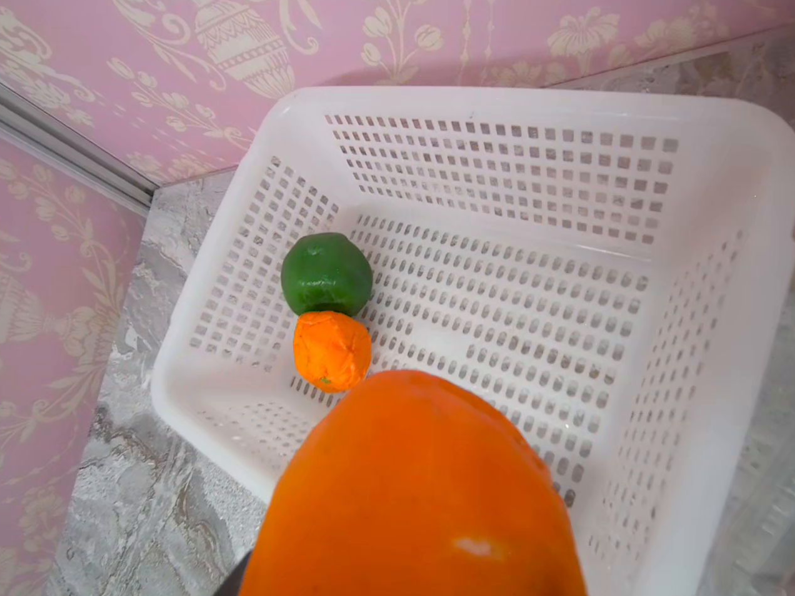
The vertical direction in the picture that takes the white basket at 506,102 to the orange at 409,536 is down.
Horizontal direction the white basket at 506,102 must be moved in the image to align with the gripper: left.
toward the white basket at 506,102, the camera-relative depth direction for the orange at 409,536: farther
